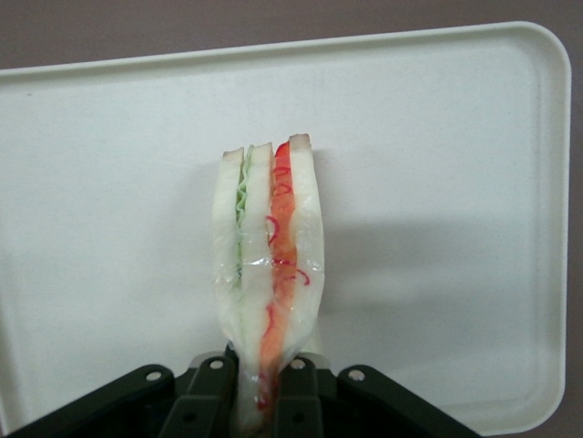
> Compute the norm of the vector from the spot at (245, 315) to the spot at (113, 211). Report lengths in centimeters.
Approximately 14.8 cm.
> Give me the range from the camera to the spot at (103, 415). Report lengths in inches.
Approximately 3.7 in.
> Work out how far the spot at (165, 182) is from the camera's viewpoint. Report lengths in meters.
About 0.225 m from the camera.
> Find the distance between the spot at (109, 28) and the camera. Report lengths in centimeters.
21.3 cm or so.
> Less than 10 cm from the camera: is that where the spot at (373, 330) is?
No.
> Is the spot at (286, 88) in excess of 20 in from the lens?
No.
